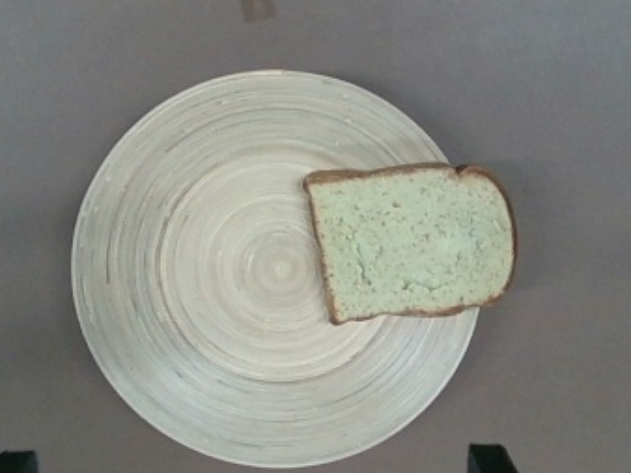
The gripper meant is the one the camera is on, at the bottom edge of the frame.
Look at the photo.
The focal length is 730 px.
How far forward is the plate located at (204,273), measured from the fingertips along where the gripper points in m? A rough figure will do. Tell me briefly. I'd say 0.40 meters.
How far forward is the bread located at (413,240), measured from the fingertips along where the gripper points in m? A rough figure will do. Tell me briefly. I'd say 0.36 meters.
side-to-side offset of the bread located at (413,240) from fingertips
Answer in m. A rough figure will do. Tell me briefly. Should be 0.09 meters to the right.
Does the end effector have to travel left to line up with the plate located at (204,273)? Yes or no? Yes
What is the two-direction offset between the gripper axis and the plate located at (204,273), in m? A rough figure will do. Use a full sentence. The gripper should go 0.07 meters to the left and 0.04 meters down.
